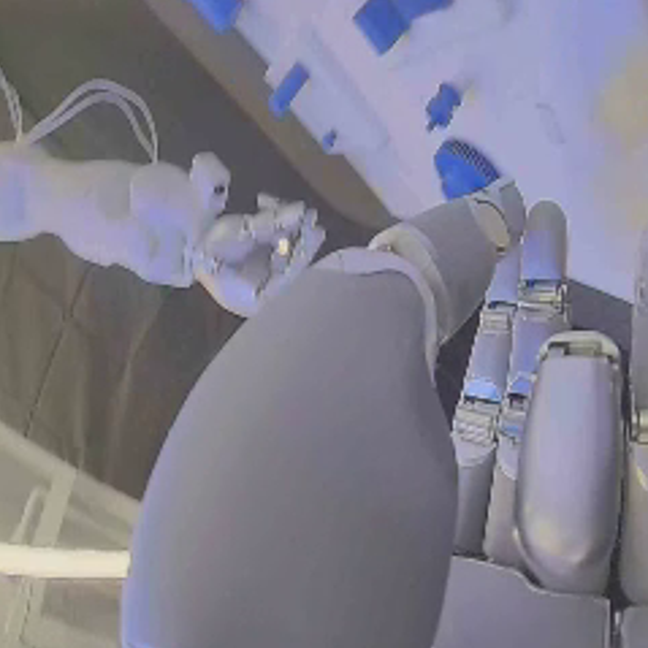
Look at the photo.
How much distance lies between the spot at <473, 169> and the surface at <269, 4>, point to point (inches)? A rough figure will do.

8 in

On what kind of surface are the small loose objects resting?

They are resting on a pale, light-coloured work surface.

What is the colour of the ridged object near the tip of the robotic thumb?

Blue

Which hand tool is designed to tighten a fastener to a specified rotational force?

A torque wrench

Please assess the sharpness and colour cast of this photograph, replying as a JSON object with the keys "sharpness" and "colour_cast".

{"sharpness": "somewhat soft", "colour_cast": "bluish-purple"}

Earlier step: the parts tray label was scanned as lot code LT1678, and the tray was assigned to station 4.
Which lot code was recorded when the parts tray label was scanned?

The recorded lot code was LT1678.

